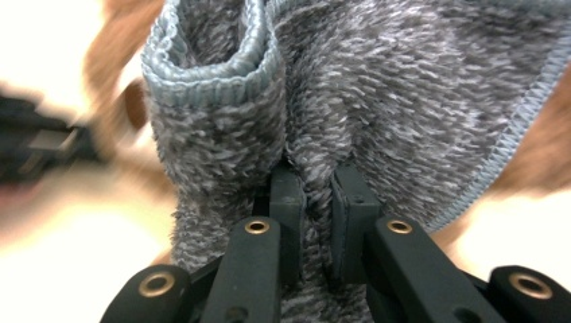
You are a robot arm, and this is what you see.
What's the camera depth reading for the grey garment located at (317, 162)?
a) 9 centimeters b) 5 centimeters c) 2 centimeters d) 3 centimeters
a
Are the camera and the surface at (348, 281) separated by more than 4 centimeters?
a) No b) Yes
b
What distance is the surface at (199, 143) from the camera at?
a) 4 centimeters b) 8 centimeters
b
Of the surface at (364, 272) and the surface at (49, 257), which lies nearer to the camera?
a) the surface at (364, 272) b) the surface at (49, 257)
a
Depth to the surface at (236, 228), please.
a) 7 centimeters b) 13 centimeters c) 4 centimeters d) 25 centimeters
a
